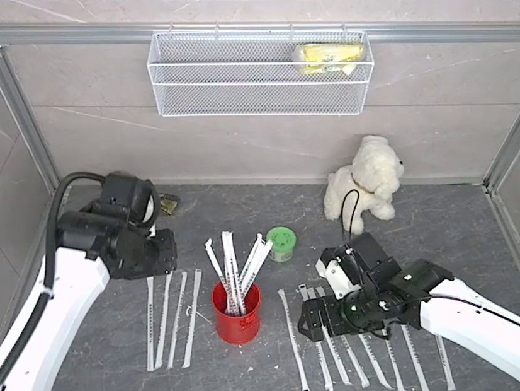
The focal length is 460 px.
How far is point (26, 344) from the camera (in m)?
0.443
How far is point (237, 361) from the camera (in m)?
0.920
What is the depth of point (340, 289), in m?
0.757
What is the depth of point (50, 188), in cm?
124.8
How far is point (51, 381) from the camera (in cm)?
45.7
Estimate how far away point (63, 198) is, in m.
0.568
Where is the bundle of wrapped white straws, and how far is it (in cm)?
(235, 280), 89.6 cm
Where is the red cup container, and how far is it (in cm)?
(238, 330), 88.7 cm
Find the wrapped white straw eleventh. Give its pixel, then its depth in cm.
(169, 275), 103.9 cm
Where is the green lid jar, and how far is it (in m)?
(283, 240), 1.050 m
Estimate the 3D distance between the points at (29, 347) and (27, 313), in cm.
3.7
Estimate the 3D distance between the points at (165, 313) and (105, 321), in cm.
12.9
